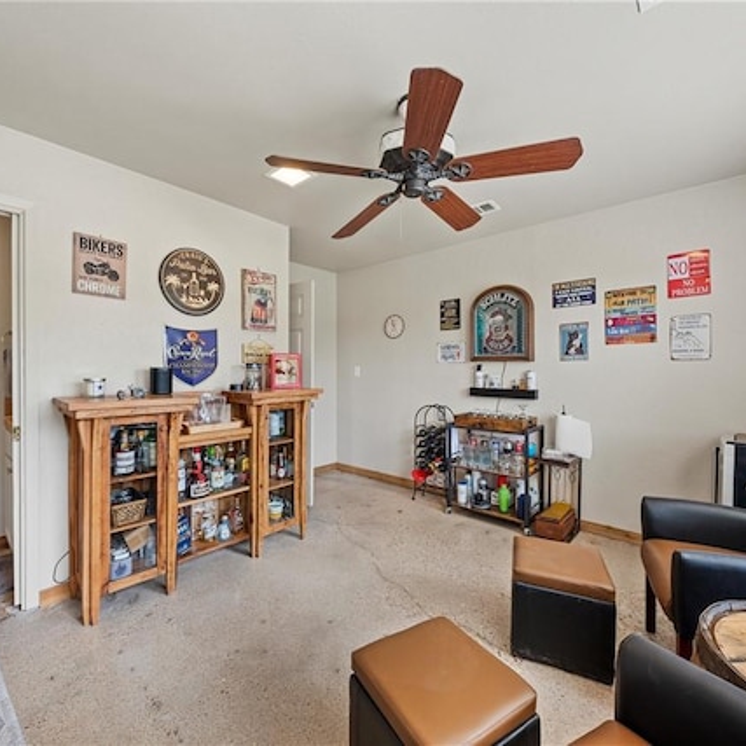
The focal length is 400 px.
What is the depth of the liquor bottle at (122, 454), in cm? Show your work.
Edge pixels: (124, 426), (124, 475)
Physical span ≈ 27.5 cm
Apparent span = 475 − 426 = 49 px
Distance = focal length × physical span ÷ apparent span = 400 × 27.5 ÷ 49 = 224.5 cm
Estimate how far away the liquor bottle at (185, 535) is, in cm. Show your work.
Edge pixels: (185, 507), (184, 556)
Physical span ≈ 32.4 cm
Apparent span = √((185 − 184)² + (556 − 507)²) = 49 px
Distance = focal length × physical span ÷ apparent span = 400 × 32.4 ÷ 49 = 264.5 cm
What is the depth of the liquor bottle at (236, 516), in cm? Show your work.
Edge pixels: (235, 498), (239, 531)
Physical span ≈ 24.4 cm
Apparent span = √((239 − 235)² + (531 − 498)²) = 33 px
Distance = focal length × physical span ÷ apparent span = 400 × 24.4 ÷ 33 = 295.8 cm
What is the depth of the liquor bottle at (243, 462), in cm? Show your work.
Edge pixels: (244, 440), (244, 485)
Physical span ≈ 32.6 cm
Apparent span = 485 − 440 = 45 px
Distance = focal length × physical span ÷ apparent span = 400 × 32.6 ÷ 45 = 289.8 cm
